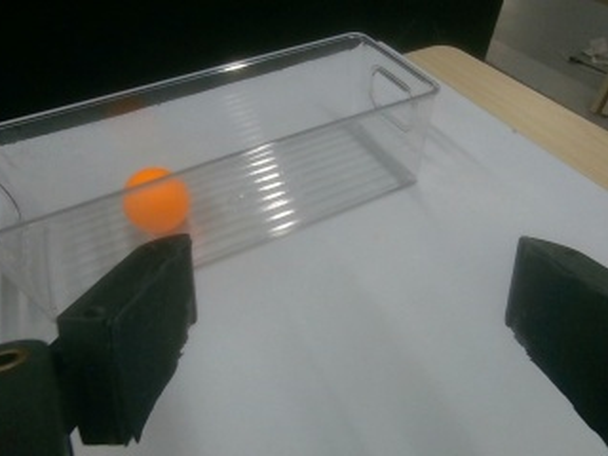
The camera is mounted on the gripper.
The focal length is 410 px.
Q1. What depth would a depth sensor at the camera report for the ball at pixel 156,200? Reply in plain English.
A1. 8.3 inches.

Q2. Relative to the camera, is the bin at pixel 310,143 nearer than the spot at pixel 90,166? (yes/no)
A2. Yes

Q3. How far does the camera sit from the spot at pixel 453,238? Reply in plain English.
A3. That's 10.3 inches.

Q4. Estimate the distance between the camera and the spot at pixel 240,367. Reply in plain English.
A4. It's 8.4 inches away.

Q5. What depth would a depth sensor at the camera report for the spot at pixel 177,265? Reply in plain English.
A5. Depth: 3.3 inches.

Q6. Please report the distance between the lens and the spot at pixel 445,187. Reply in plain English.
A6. The spot at pixel 445,187 sits about 11.6 inches away.

